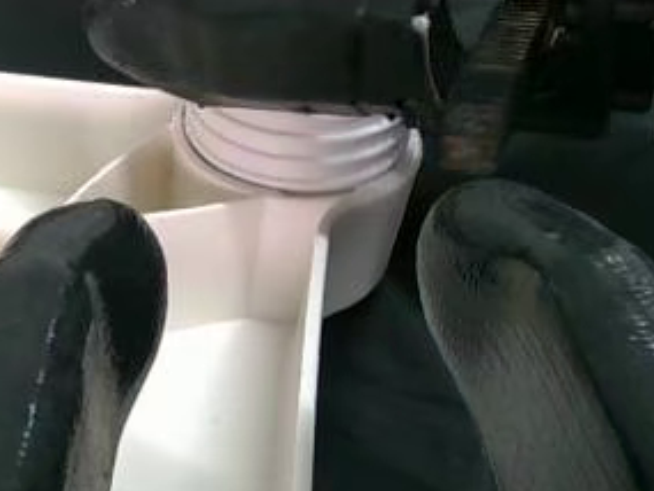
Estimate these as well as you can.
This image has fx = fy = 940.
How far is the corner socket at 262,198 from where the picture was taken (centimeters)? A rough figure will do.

18 centimetres

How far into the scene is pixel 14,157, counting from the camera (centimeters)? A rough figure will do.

19 centimetres

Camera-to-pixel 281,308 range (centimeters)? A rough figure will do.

19 centimetres

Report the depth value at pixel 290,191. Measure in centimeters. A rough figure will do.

18 centimetres

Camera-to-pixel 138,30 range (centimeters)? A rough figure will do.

15 centimetres

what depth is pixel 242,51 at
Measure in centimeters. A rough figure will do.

14 centimetres

